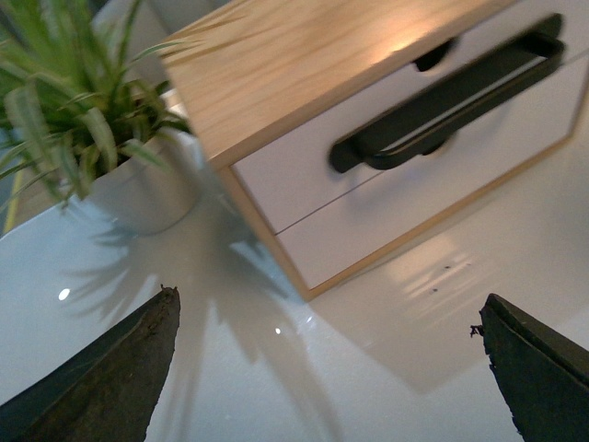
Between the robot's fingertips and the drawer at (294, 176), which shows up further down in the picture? The robot's fingertips are further down in the picture.
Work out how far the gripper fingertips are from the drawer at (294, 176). I estimate 17.9 centimeters.
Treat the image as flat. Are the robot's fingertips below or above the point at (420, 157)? In the image, the robot's fingertips are below the point at (420, 157).
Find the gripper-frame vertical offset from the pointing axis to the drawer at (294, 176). Shift 3.4 centimeters down.
